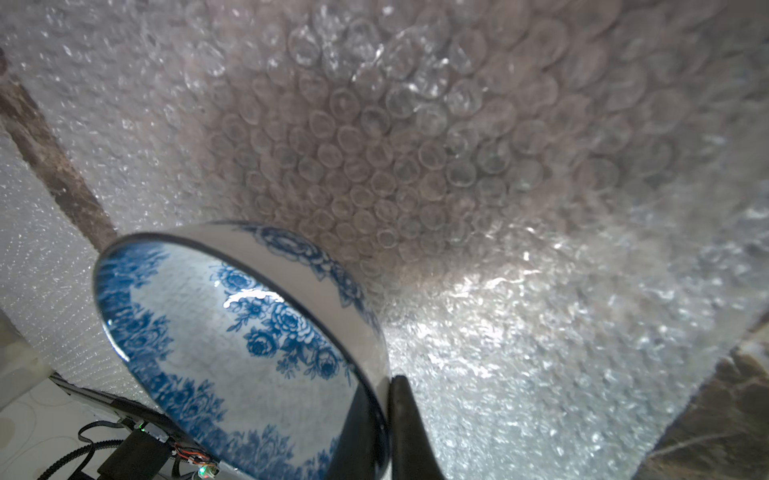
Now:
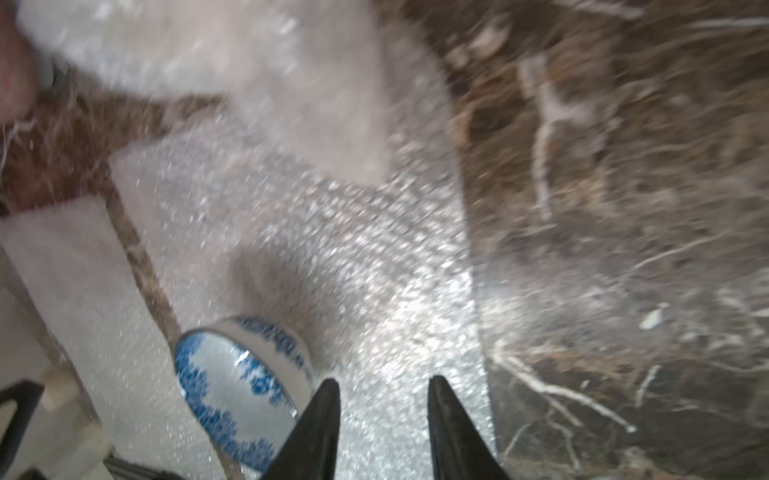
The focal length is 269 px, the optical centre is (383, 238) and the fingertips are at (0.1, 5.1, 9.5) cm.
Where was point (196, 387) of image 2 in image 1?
[148, 345]
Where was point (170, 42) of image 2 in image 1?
out of view
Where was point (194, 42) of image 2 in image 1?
out of view
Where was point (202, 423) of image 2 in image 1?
[167, 396]
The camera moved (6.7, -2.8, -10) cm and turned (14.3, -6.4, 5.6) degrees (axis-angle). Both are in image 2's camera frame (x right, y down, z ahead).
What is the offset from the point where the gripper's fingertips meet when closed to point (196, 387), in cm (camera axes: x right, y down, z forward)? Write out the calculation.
Same point in image 1: (148, 345)
Lens distortion: small, but non-square pixels can throw off triangulation
Depth ≈ 21.0 cm
Right of the camera ≈ -14.6 cm
Down from the camera ≈ 10.9 cm
Offset = (right, down, depth) − fingertips = (-14.6, 10.9, 21.0) − (0.1, 5.1, 9.5) = (-14.7, 5.8, 11.5) cm
Would the fingertips close on that exact spot? no
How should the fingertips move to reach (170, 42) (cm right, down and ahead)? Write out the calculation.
Same point in image 1: out of view, so can't triangulate
Depth ≈ 9.8 cm
Right of the camera ≈ -7.8 cm
Down from the camera ≈ -6.7 cm
Offset = (right, down, depth) − fingertips = (-7.8, -6.7, 9.8) − (0.1, 5.1, 9.5) = (-7.9, -11.8, 0.3) cm
Would the fingertips close on that exact spot? no
